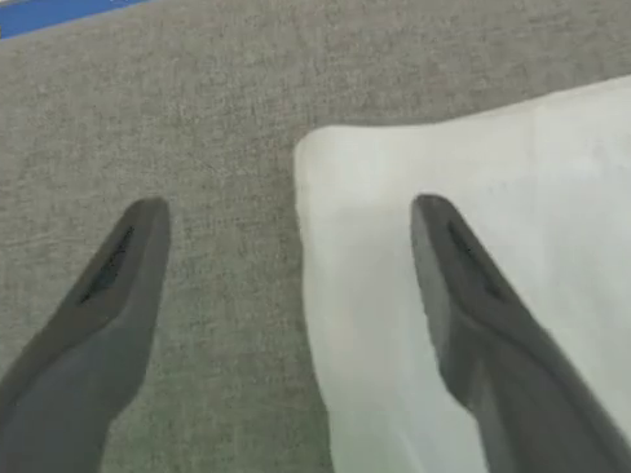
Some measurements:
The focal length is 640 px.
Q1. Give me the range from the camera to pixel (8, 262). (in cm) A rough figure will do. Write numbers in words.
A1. Thirteen centimetres

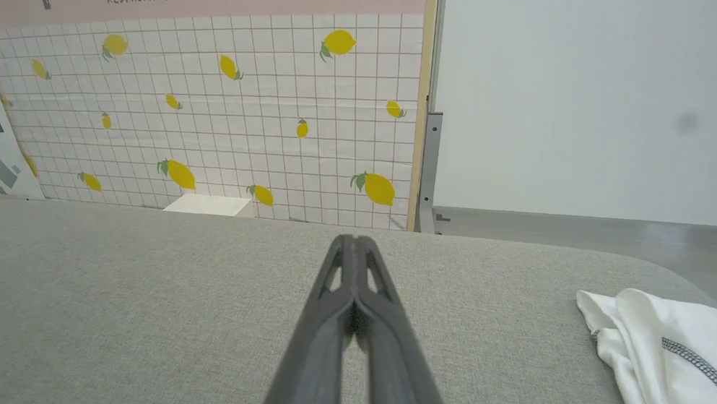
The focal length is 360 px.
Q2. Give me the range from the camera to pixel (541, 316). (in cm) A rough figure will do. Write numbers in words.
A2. Thirty-two centimetres

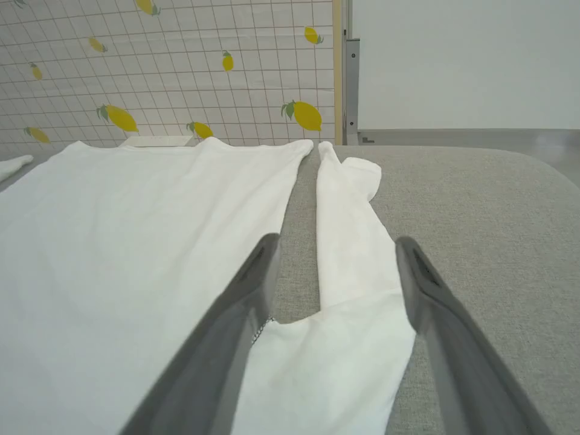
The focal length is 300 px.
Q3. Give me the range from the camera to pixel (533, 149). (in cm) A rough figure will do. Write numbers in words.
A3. One hundred two centimetres

